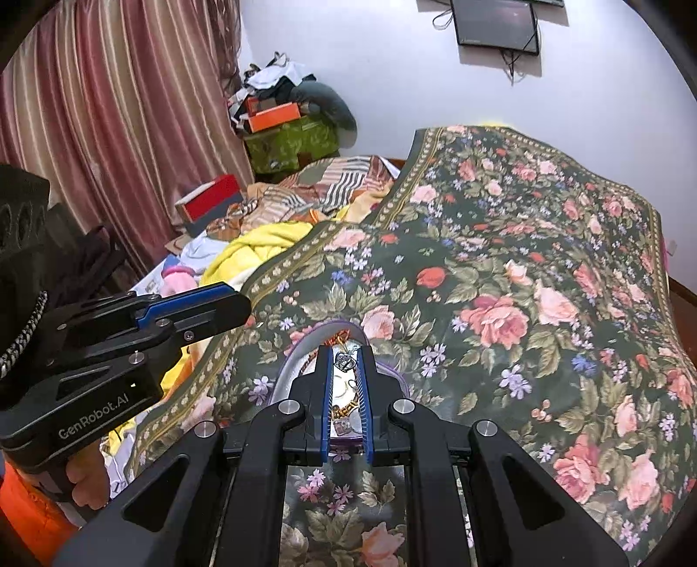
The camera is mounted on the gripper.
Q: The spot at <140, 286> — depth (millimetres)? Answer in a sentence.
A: From where the picture was taken, the spot at <140, 286> is about 744 mm away.
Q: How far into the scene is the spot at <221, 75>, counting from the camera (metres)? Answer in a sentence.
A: Looking through the camera, the spot at <221, 75> is about 1.314 m away.
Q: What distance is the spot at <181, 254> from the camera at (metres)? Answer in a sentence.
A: The spot at <181, 254> appears at a camera distance of 0.764 m.
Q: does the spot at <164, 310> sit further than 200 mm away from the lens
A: no
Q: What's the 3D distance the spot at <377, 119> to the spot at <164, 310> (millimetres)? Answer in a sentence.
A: Going straight from the spot at <377, 119> to the spot at <164, 310> covers 1650 mm.
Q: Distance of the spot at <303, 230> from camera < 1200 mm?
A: yes
